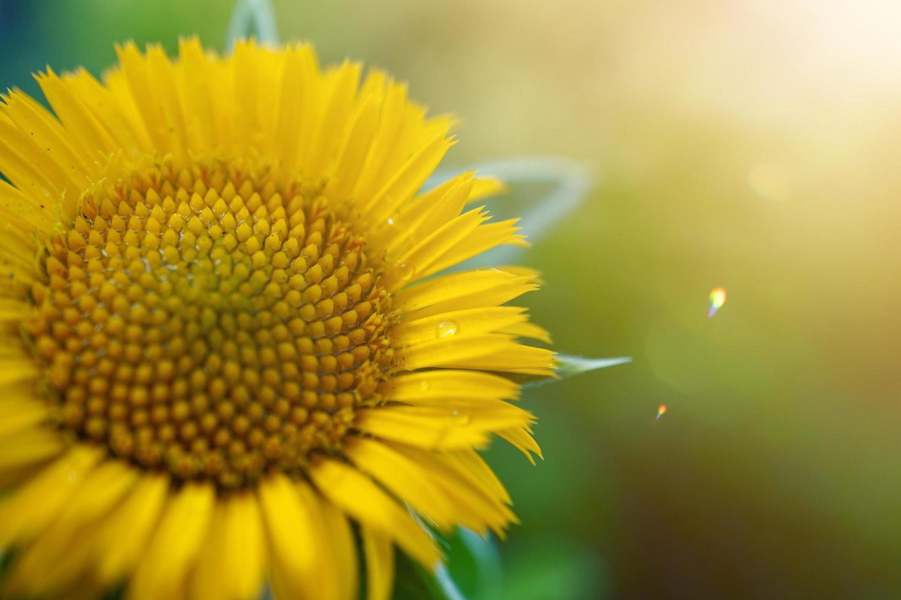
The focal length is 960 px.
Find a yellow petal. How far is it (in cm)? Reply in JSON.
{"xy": [372, 507], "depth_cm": 5.2}
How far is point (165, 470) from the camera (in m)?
0.06
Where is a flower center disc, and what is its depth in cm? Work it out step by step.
Location: (210, 324)
Edges: (34, 302), (388, 345)
Apparent size = √((388 − 34)² + (345 − 302)²) = 357 px
True size ≈ 2.2 cm
Distance from the camera = focal length × true size ÷ apparent size = 960 × 2.2 ÷ 357 = 5.9 cm
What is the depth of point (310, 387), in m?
0.06
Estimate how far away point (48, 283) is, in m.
0.06
